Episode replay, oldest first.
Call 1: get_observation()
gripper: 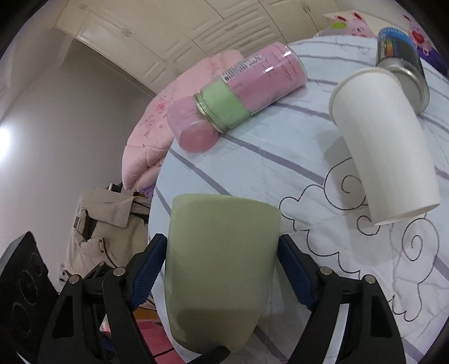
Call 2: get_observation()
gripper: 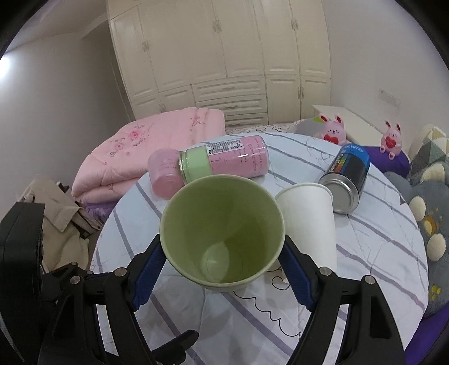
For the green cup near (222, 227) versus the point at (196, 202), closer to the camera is the point at (196, 202).
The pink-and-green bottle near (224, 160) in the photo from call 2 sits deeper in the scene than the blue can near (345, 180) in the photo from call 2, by 3 inches.
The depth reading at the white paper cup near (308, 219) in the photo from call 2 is 6 inches.
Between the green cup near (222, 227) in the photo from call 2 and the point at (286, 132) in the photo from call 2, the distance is 53 inches.
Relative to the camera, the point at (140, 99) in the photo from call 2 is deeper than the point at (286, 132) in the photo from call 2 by 16 inches.
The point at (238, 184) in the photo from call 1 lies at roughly 7 inches from the camera.
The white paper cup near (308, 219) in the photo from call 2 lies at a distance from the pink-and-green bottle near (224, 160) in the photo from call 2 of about 6 inches.
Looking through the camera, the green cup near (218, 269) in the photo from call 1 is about 3 inches away.
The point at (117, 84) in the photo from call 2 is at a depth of 95 inches.
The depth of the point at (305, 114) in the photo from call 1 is 6 inches.
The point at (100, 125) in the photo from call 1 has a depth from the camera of 78 inches.
